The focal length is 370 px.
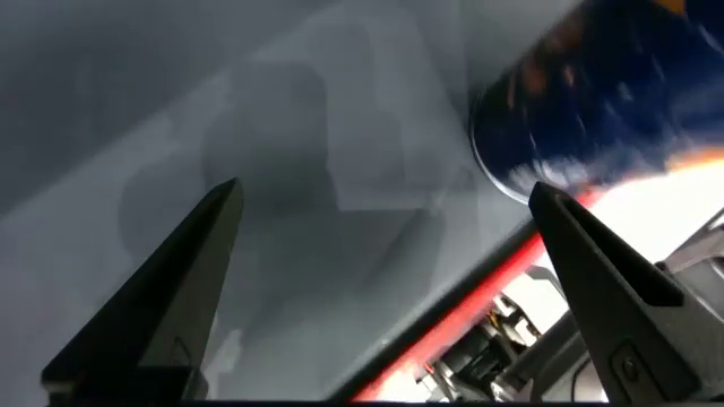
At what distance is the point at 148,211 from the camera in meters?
0.154

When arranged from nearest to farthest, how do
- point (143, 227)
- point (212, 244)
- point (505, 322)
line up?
point (212, 244)
point (143, 227)
point (505, 322)

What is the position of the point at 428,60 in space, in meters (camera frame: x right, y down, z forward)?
(0.032, -0.071, 0.176)

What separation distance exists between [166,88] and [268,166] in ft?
0.184

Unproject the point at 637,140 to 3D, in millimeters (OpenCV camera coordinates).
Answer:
(74, -19, 98)

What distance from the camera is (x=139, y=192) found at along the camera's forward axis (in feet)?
0.507

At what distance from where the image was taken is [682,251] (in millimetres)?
365

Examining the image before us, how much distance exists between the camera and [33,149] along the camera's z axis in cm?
15.2

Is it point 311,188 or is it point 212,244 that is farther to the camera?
point 311,188

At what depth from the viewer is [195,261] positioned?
0.090m

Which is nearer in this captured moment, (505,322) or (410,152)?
(410,152)

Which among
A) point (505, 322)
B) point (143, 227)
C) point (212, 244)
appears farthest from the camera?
point (505, 322)

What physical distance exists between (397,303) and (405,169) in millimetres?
59

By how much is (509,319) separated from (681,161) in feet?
3.340

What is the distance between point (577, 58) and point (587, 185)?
0.153 feet

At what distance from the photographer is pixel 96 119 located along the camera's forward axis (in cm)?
15.7

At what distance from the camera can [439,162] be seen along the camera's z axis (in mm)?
169

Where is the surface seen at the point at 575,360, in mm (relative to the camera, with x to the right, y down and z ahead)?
(192, 134, 331)

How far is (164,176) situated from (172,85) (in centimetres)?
4.1

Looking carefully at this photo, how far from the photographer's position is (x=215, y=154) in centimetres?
16.0

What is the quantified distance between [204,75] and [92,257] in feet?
0.292

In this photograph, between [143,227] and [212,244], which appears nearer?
[212,244]

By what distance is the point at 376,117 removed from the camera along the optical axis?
0.169 m
